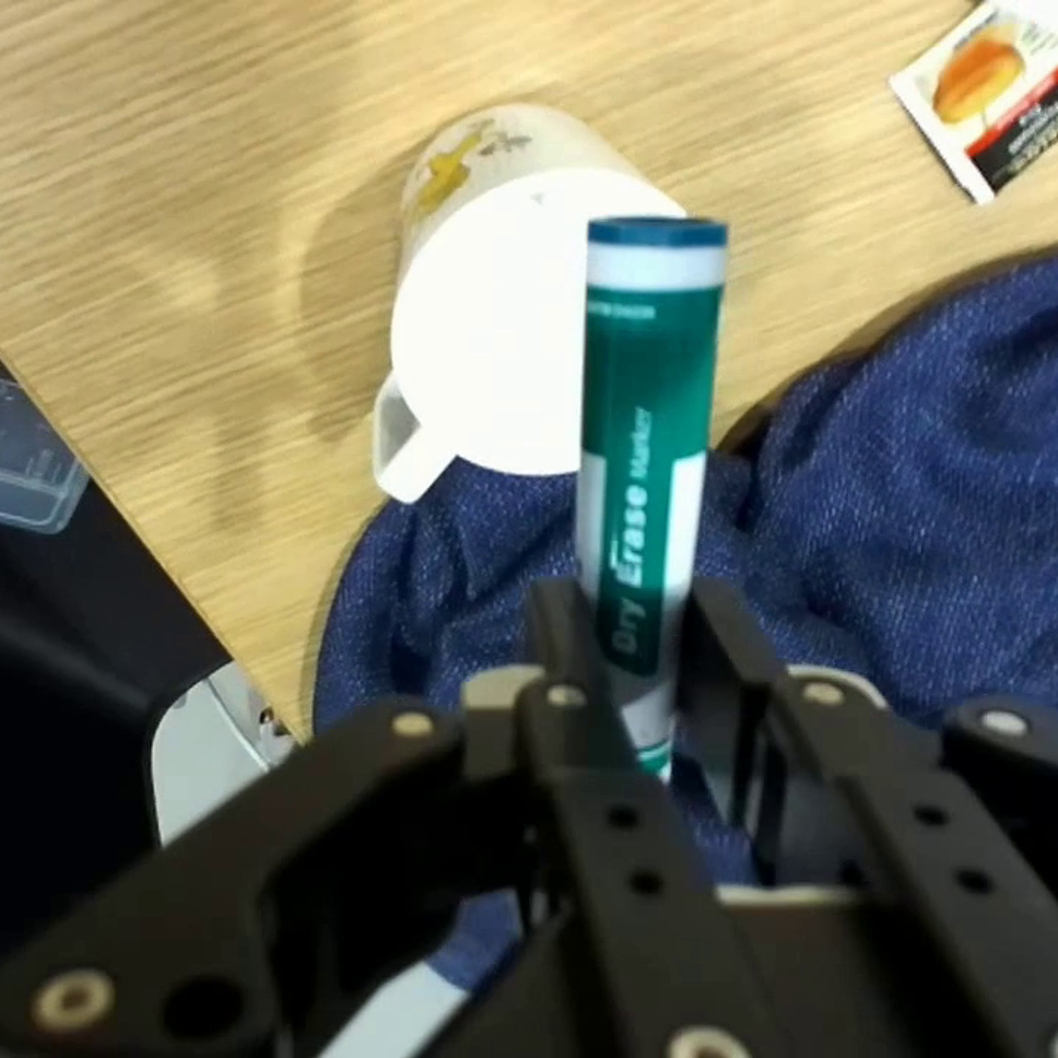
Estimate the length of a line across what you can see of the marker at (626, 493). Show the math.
Real size ≈ 1.7 cm
Endpoints: (578, 491), (701, 498)
Size in pixels = √((701 − 578)² + (498 − 491)²) = 123 px
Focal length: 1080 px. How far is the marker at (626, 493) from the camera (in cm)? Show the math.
Distance = focal length × real size ÷ size in pixels = 1080 × 1.7 ÷ 123 = 14.9 cm
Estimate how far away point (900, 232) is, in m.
0.380
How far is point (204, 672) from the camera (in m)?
0.843
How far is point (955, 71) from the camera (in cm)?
34.3
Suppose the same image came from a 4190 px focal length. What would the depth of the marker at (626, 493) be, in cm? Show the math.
Distance = focal length × real size ÷ size in pixels = 4190 × 1.7 ÷ 123 = 57.9 cm
